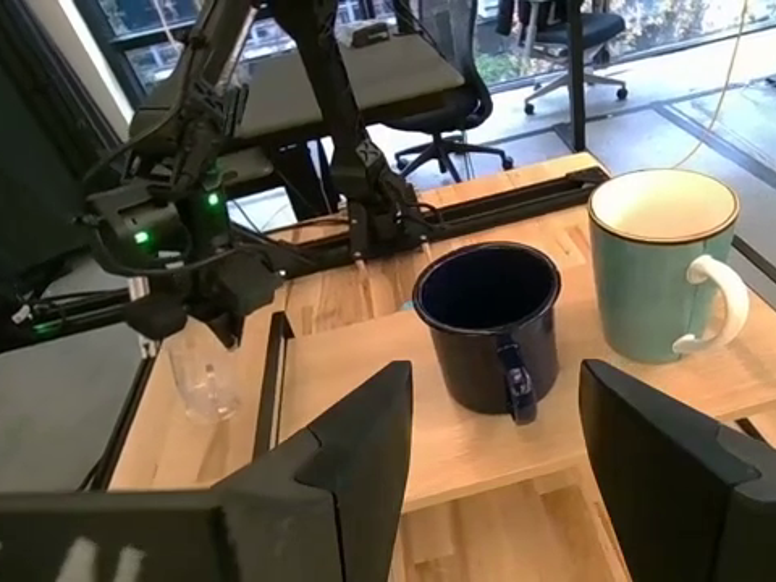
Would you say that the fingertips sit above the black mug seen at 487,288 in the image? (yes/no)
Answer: No.
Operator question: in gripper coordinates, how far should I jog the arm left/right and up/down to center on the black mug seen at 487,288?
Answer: Right 1.7 centimeters, down 8.6 centimeters.
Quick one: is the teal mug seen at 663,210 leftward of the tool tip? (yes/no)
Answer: No
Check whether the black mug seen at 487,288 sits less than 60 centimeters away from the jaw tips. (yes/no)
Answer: Yes
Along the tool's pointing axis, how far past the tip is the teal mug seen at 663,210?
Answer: 24.4 centimeters.
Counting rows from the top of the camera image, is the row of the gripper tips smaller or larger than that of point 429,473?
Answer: Smaller.
